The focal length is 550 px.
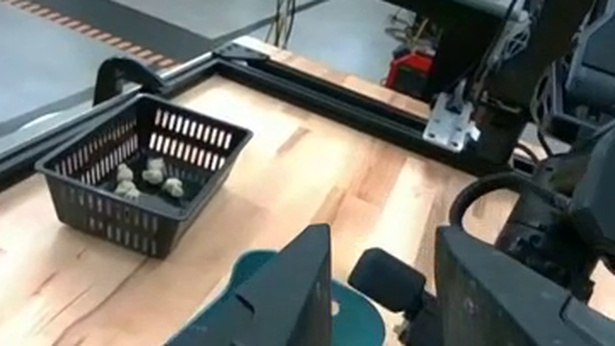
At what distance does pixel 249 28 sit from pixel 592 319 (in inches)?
142.19

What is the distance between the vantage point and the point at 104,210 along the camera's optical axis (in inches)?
15.33

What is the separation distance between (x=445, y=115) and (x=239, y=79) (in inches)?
11.03

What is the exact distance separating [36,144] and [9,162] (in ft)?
0.11

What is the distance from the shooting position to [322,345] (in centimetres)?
8.5

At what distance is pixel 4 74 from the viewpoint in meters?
2.30

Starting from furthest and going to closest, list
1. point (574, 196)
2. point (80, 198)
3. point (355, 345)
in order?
point (80, 198) > point (355, 345) > point (574, 196)

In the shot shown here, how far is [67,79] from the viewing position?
2.39 metres

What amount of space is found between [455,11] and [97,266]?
74.5 cm

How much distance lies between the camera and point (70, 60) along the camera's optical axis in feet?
8.38

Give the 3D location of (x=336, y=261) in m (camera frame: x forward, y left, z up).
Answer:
(0.462, -0.025, -0.073)

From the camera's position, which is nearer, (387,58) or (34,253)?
(34,253)

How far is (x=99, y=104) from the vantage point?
56.5cm

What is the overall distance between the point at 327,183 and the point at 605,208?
1.133ft

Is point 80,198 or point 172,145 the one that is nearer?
point 80,198

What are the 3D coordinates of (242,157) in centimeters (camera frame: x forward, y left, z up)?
(56.5, 6.5, 1.6)

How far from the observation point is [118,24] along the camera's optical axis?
304.4 cm

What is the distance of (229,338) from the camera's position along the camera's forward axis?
0.06m

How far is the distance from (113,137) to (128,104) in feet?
0.11

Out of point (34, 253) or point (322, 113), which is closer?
point (34, 253)

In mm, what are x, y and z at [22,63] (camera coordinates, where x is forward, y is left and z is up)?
(2413, 1223, 471)

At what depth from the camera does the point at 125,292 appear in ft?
1.25

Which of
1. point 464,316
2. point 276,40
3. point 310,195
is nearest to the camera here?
point 464,316
